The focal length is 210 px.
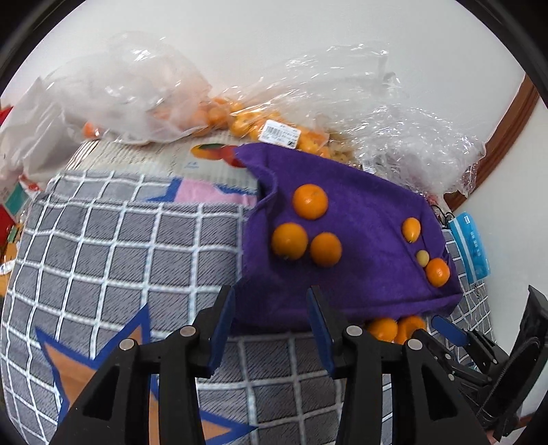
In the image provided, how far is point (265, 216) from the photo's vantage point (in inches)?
7.22

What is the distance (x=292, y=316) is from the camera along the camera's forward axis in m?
0.141

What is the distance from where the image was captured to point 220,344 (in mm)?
76

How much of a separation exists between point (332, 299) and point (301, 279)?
1.44 inches

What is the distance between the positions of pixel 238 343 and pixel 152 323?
0.229ft

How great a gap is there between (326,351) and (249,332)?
0.100 m

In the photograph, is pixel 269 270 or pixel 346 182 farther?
pixel 346 182

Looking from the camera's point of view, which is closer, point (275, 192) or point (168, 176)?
point (275, 192)

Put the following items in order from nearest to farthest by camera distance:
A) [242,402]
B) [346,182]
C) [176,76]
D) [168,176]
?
[242,402] < [176,76] < [168,176] < [346,182]

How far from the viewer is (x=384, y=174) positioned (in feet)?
1.028

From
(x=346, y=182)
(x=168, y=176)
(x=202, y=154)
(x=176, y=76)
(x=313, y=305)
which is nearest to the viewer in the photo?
(x=313, y=305)

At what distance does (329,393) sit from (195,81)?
1.182 feet

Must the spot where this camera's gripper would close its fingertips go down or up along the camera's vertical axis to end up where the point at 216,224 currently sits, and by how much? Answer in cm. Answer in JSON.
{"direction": "up", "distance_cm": 4.8}

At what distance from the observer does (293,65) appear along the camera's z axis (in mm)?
223

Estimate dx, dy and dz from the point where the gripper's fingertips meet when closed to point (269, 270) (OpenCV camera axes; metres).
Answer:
(0.000, -0.011, 0.021)

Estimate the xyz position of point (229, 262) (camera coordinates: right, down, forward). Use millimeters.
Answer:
(-36, 21, 181)

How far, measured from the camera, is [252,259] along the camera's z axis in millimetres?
149

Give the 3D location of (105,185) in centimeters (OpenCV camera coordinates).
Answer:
(-18.8, -5.9, 18.0)

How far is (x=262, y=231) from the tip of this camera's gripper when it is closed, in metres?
0.057

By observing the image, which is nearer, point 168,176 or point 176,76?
point 176,76

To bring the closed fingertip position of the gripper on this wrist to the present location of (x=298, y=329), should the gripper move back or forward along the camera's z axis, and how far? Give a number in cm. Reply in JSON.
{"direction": "forward", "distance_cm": 3.9}

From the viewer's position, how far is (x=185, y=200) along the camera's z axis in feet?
0.680

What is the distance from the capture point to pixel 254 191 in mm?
244

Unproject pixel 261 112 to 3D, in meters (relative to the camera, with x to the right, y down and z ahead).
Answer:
(-0.014, -0.191, 0.280)

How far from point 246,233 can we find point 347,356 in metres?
0.120

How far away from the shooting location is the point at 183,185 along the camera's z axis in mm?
217

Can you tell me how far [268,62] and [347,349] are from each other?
379mm
